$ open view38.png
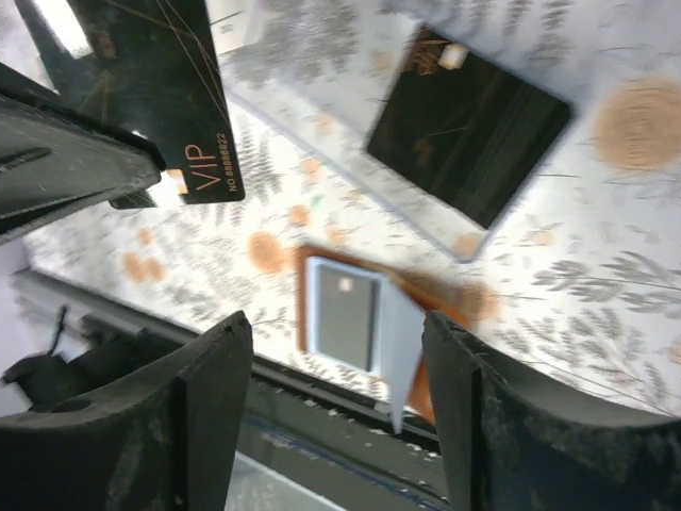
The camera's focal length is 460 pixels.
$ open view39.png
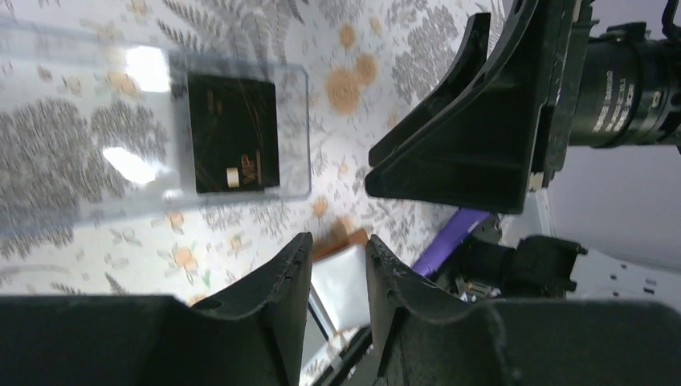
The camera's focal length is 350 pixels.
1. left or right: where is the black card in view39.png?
left
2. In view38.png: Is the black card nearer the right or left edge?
right
